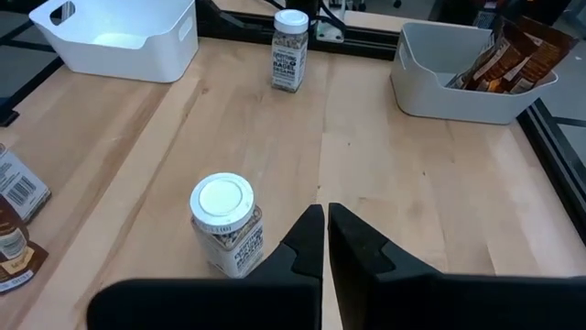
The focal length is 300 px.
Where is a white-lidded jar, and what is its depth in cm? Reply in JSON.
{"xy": [226, 219], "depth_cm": 19.9}
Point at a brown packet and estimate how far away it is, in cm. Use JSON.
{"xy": [554, 42], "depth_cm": 37.8}
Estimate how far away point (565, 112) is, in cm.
190.4
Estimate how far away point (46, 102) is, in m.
0.407
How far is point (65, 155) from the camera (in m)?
0.352
